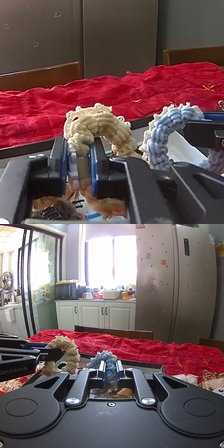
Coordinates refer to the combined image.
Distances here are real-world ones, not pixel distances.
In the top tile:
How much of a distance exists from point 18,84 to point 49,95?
133 millimetres

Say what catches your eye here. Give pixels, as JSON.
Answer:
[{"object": "cream crocheted ring", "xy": [99, 128]}]

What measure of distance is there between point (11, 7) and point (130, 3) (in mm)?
624

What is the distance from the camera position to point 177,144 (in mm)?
397

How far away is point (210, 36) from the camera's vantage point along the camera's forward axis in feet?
4.309

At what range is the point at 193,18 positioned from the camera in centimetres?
137.5

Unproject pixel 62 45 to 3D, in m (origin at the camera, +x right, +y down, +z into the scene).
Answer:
(-0.246, -0.334, 1.363)

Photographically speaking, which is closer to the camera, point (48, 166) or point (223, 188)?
point (223, 188)

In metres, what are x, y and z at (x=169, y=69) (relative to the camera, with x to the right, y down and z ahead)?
(0.138, -0.098, 0.656)

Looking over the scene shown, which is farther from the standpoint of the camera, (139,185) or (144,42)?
(144,42)

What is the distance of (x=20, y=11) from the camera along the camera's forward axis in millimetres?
1200

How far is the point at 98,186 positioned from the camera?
100 millimetres

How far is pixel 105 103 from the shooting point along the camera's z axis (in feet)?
1.701

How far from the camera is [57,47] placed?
4.455 feet

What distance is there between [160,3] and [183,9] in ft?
0.684

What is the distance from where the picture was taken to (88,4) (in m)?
1.324

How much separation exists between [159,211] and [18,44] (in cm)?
132.7

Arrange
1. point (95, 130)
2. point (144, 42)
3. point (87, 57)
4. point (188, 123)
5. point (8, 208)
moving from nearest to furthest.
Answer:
1. point (8, 208)
2. point (95, 130)
3. point (188, 123)
4. point (87, 57)
5. point (144, 42)
